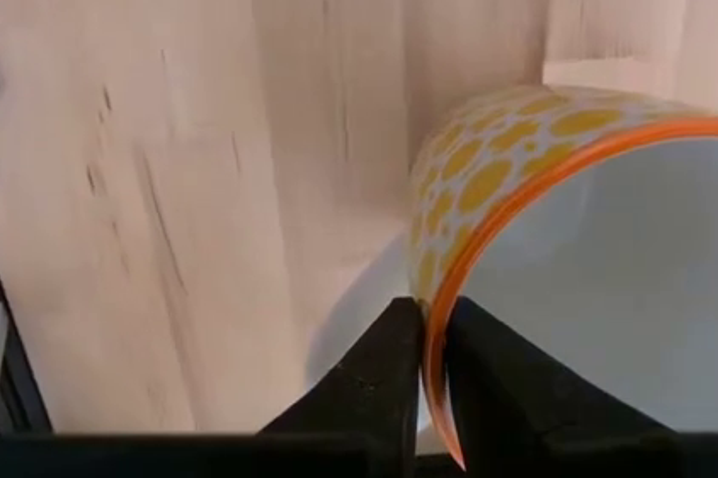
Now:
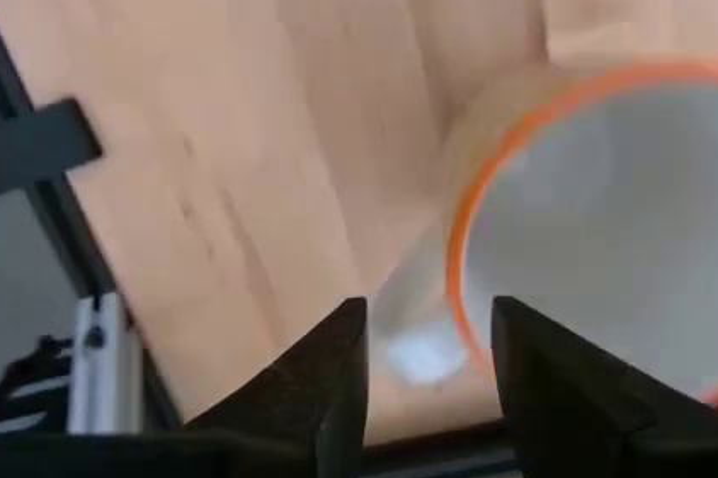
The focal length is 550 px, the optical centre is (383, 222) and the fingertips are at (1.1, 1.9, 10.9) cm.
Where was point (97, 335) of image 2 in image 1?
out of view
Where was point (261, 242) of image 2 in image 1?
[178, 227]
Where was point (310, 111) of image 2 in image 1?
[265, 89]
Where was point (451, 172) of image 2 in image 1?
[421, 186]
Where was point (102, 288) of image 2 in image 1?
out of view
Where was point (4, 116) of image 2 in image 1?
out of view
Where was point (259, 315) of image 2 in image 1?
[162, 309]
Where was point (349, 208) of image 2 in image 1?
[291, 205]
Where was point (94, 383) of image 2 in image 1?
out of view
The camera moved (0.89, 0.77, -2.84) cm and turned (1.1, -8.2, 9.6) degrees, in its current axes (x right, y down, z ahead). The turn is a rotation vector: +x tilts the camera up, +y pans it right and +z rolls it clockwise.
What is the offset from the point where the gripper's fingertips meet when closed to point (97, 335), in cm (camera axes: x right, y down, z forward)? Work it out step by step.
Same point in image 1: out of view, so can't triangulate
Depth ≈ 23.5 cm
Right of the camera = (x - centre x) * depth / focal length = (97 - 383) * 23.5 / 550 = -12.2 cm
Down from the camera = (y - centre y) * depth / focal length = (335 - 222) * 23.5 / 550 = 4.8 cm
From the fingertips = (right, down, depth) - fingertips = (-12.2, 4.8, 23.5) - (1.1, 1.9, 10.9) = (-13.3, 2.9, 12.6) cm
Between the fingers? no
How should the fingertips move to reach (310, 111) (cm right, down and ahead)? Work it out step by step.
Same point in image 1: (265, 89)
Lens distortion: small
With the camera's turn undone = (265, 89) rotated by (-1.1, 8.2, -9.6) degrees = (326, 117)
Shift in x = 326 - 310 = 16 px
Pixels from centre = 326 - 383 = -57 px
Depth = (focal length * move right - pixels from centre * move ahead) / shift = (550 * 0.89 - (-57) * (-2.84)) / 16 = (489.5 - 161.88) / 16 = 327.62 / 16 = 20.5 cm
Right of the camera = (x - centre x) * depth / focal length = (310 - 383) * 20.5 / 550 = -2.7 cm
Down from the camera = (y - centre y) * depth / focal length = (111 - 222) * 20.5 / 550 = -4.1 cm
From the fingertips = (right, down, depth) - fingertips = (-2.7, -4.1, 20.5) - (1.1, 1.9, 10.9) = (-3.8, -6.0, 9.6) cm
Between the fingers? no
